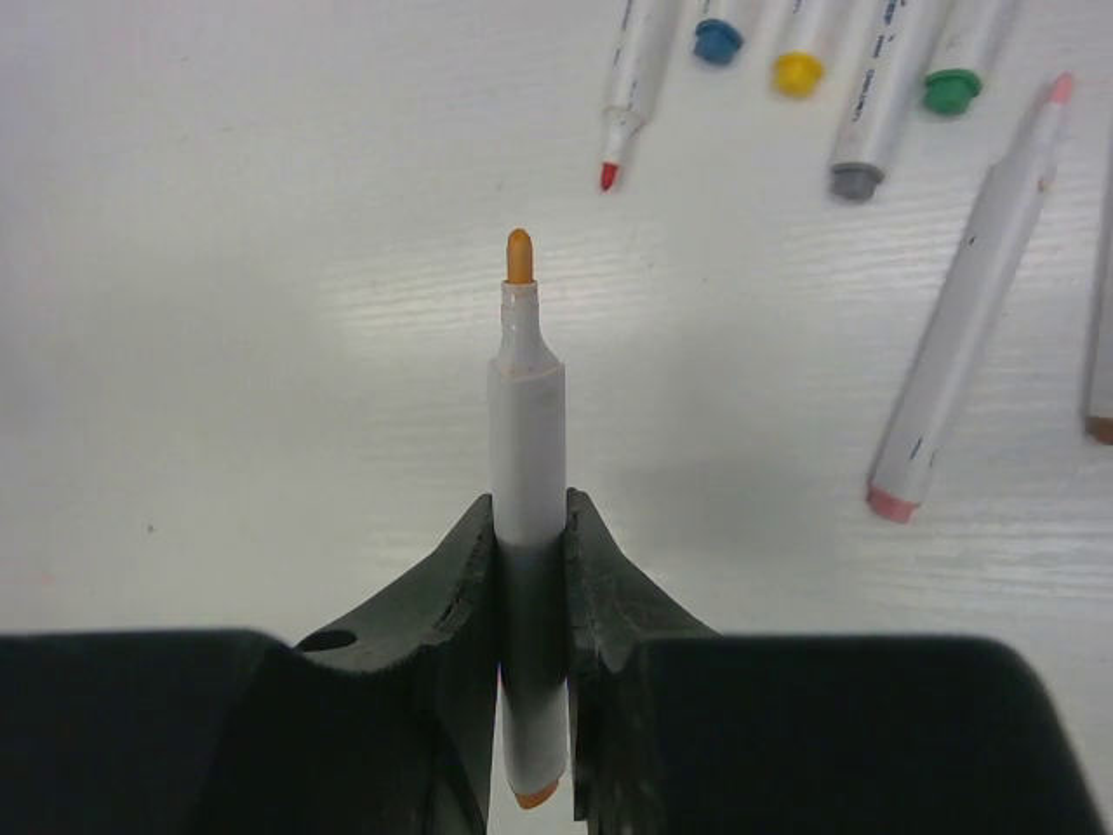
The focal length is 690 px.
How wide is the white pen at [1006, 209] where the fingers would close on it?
It measures about 1.4 centimetres.
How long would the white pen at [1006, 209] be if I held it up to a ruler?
It's 11.1 centimetres long.
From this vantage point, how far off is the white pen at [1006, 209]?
I'd estimate 16.5 centimetres.
